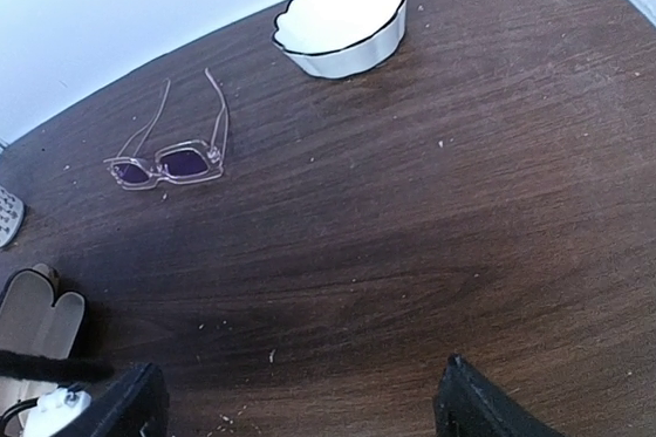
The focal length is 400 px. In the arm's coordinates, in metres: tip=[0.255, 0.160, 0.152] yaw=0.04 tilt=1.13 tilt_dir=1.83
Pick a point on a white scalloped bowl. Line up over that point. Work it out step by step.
White scalloped bowl: at (343, 27)
Spot straight below the gripper: (407, 408)
Error right in the image: about -0.001 m
Error up in the image: about 0.361 m
Image right, in the arm's axes = (cos(yaw), sin(yaw)) = (cos(0.04), sin(0.04)) = (0.999, 0.040)
Image up, in the arm's axes = (-sin(yaw), cos(yaw)) = (-0.040, 0.999)
Move = error right * image right + error up * image up = -0.001 * (0.999, 0.040) + 0.361 * (-0.040, 0.999) = (-0.015, 0.361) m
Target = tip + move = (0.255, 0.160) + (-0.015, 0.361) = (0.240, 0.521) m
Distance to move = sqrt((-0.015)^2 + 0.361^2) = 0.361 m
Lined up before moving (within 0.02 m)? 0.361 >= 0.02, so no
